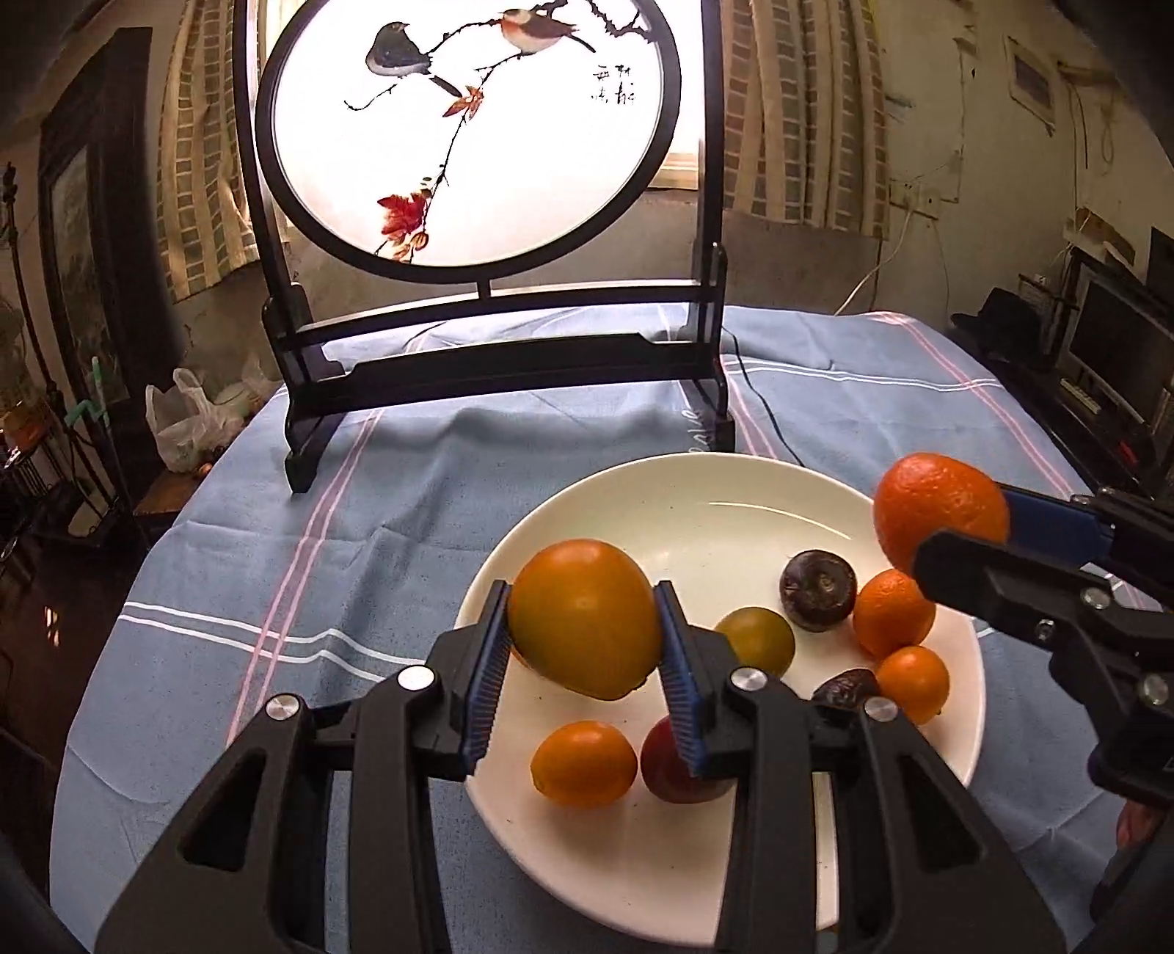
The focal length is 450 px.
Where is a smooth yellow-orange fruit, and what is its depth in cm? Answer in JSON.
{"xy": [580, 607], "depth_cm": 9.5}
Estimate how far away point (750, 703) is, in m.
0.07
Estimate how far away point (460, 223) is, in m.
0.27
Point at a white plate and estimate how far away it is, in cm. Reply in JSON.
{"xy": [715, 525], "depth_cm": 25.4}
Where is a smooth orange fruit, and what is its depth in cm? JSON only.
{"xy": [585, 766], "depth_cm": 13.5}
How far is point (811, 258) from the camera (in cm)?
87.8
